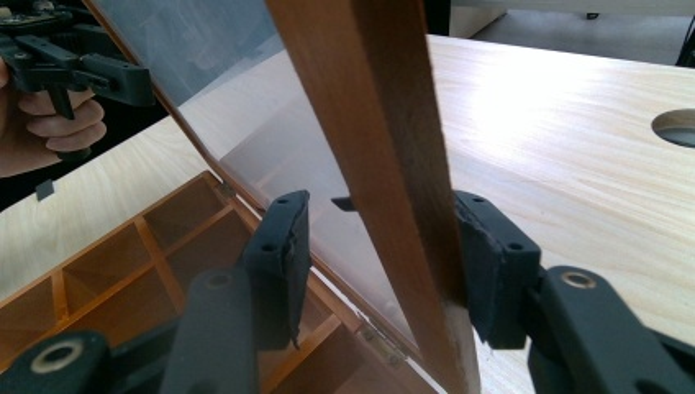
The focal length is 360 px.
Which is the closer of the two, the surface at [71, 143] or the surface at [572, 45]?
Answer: The surface at [71, 143].
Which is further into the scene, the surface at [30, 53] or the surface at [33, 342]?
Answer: The surface at [33, 342].
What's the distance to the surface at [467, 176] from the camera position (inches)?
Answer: 11.4 inches.
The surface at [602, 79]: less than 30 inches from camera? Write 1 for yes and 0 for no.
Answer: 1
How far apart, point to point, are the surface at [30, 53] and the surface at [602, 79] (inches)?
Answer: 17.6 inches.
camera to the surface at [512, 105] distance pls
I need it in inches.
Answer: 13.3 inches.
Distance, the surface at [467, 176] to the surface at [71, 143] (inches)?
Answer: 12.4 inches.
